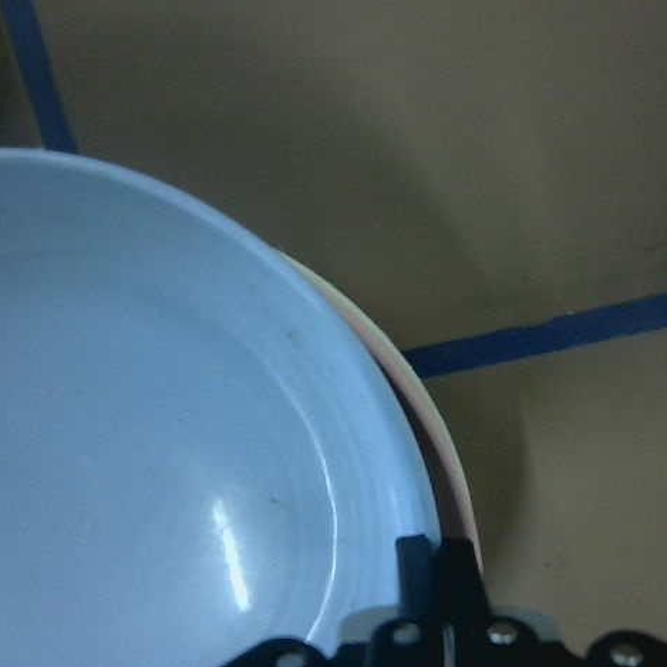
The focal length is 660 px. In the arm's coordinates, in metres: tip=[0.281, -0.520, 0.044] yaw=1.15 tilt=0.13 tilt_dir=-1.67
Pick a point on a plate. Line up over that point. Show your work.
Plate: pixel (178, 477)
Spot straight below the gripper: (439, 524)
Gap right in the image: about -0.078 m
Gap up in the image: about 0.012 m
Image right, in the arm's axes = (cos(yaw), sin(yaw)) = (cos(1.15), sin(1.15)) = (0.408, 0.913)
Image up, in the arm's axes = (-sin(yaw), cos(yaw)) = (-0.913, 0.408)
Move = gap right * image right + gap up * image up = -0.078 * (0.408, 0.913) + 0.012 * (-0.913, 0.408) = (-0.043, -0.066) m
Target = tip + move = (0.281, -0.520) + (-0.043, -0.066) = (0.238, -0.586) m
Length of the move = sqrt((-0.043)^2 + (-0.066)^2) = 0.079 m
Lined up before the move (within 0.02 m)? 0.079 >= 0.02, so no
